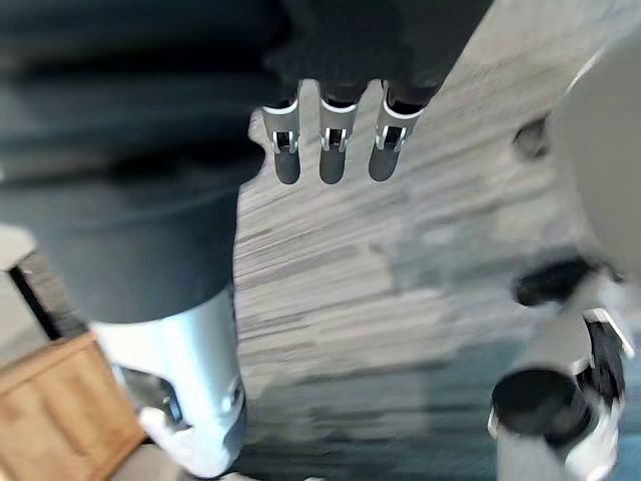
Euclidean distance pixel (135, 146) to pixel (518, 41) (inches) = 26.4
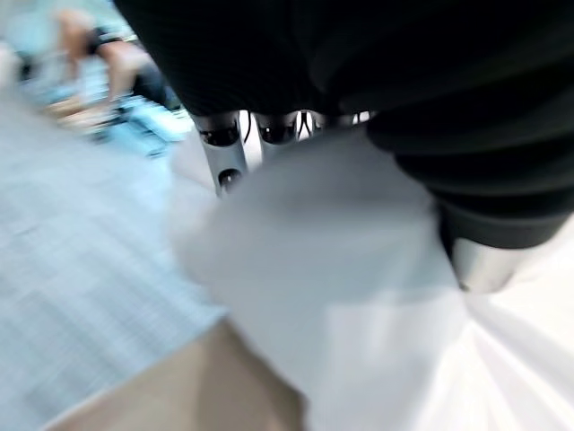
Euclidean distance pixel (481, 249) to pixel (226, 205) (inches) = 3.7
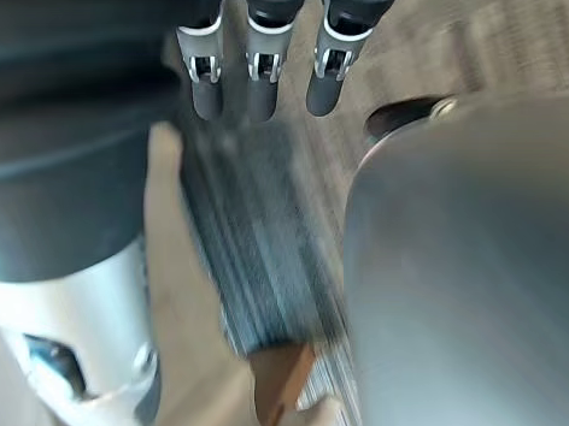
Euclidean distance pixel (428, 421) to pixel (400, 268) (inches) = 2.1
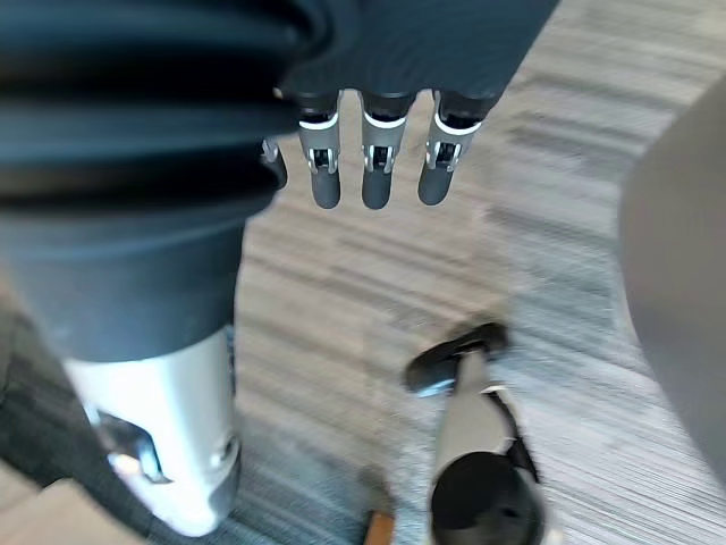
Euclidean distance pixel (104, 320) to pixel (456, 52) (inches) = 3.3
